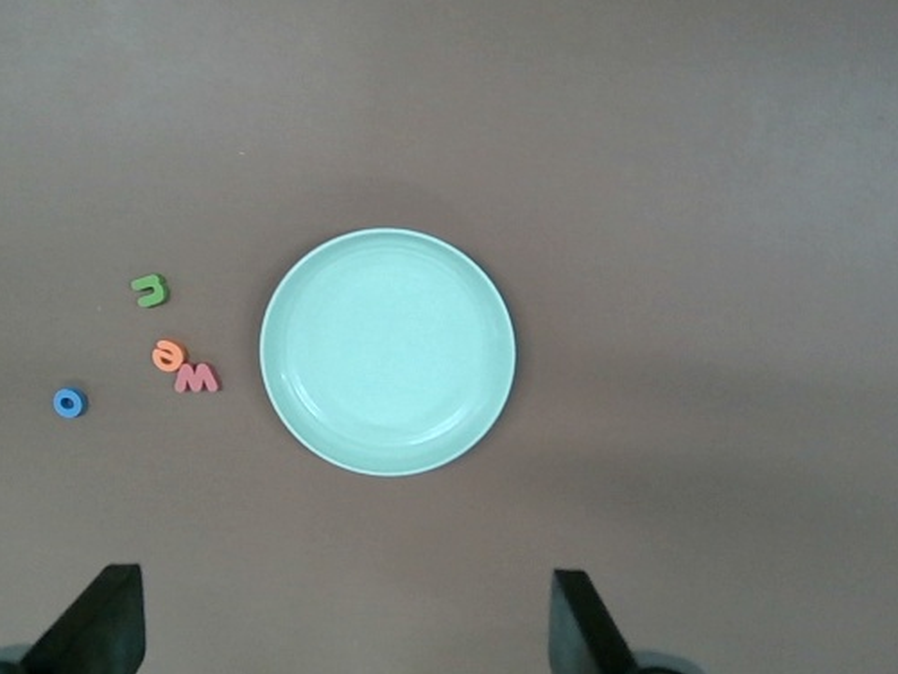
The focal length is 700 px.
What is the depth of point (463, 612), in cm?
61.4
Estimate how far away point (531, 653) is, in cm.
61.9
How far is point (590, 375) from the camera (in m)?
0.563
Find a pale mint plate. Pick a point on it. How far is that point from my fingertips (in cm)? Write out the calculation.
Where the fingertips would meet: pixel (353, 585), depth: about 16.4 cm
Pale mint plate: pixel (388, 334), depth: about 55.9 cm
Ahead = object depth - fingertip depth = 55.9 - 16.4 = 39.5 cm
Right of the fingertips: about 0.2 cm
Down from the fingertips: about -5.8 cm
Distance = sqrt(ahead^2 + right^2 + down^2) = sqrt(39.5^2 + 0.2^2 + (-5.8)^2) = 39.9 cm
